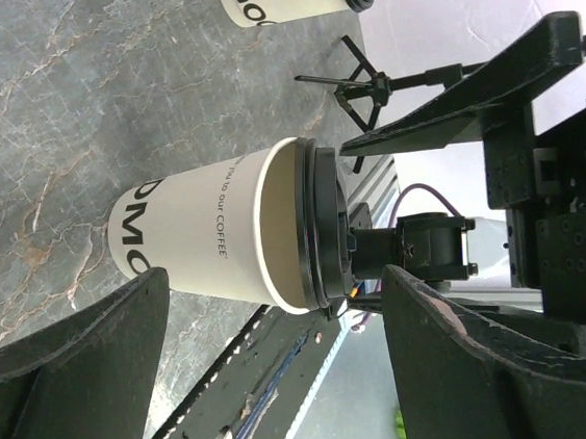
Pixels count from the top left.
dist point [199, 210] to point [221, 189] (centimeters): 1.5
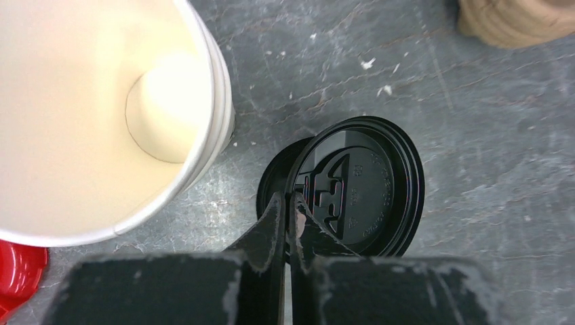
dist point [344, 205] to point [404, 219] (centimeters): 4.0
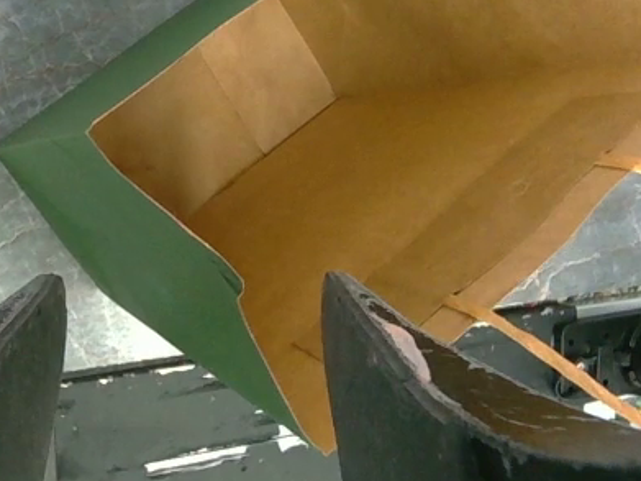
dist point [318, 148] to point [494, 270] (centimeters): 20.6
